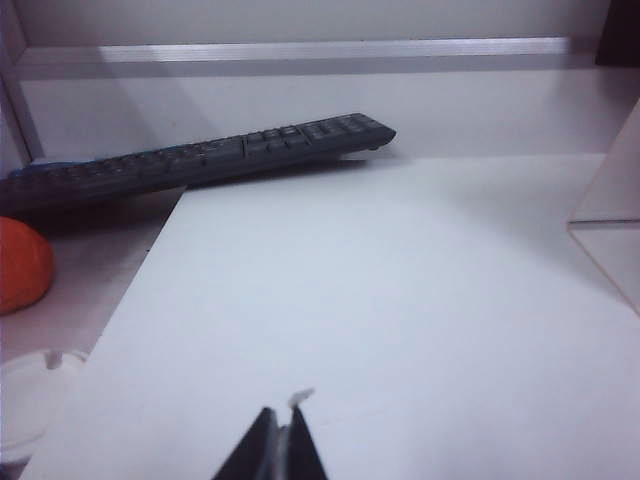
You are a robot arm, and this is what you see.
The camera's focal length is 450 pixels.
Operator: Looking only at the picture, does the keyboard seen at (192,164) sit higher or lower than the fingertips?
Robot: Higher
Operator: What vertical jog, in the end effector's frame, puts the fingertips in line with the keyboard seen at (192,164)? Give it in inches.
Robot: 2.5 inches down
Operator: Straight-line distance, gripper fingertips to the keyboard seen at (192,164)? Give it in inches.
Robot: Around 14.5 inches
